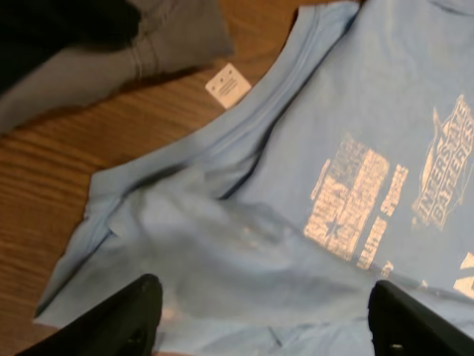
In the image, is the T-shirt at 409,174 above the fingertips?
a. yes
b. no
a

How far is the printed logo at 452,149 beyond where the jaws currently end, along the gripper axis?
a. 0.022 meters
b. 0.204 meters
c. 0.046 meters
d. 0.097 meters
b

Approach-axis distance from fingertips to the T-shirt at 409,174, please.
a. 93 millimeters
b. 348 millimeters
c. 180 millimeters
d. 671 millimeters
c

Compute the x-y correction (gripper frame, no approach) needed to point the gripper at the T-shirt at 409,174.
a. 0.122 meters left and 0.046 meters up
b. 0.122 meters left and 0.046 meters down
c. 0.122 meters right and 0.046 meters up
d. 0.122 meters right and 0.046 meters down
d

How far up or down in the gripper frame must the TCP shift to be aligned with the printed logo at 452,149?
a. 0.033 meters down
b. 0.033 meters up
a

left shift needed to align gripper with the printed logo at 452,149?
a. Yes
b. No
b

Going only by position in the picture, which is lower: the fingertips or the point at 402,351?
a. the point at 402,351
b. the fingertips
a

